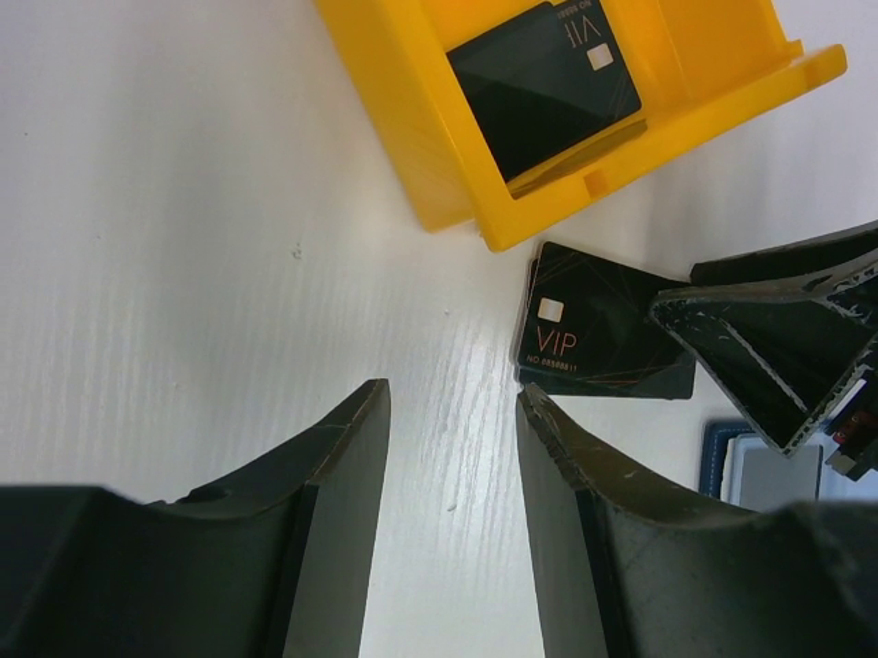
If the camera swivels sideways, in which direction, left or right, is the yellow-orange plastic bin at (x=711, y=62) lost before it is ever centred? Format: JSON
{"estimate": "left"}

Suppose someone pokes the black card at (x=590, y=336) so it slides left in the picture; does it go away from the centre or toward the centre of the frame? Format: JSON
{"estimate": "toward the centre"}

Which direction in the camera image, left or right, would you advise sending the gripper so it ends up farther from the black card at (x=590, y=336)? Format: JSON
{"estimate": "left"}

